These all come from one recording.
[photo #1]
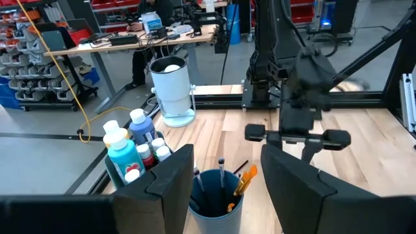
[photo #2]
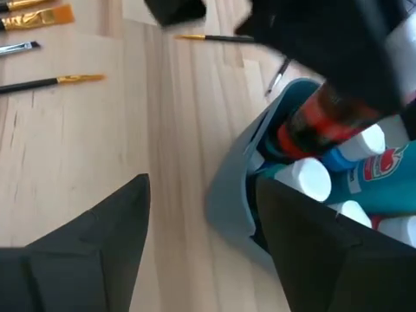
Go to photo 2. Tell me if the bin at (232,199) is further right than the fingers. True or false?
true

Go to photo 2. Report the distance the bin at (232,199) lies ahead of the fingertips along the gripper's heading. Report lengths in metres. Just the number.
0.068

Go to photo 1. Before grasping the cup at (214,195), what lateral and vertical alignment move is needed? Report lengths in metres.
left: 0.003, then down: 0.178

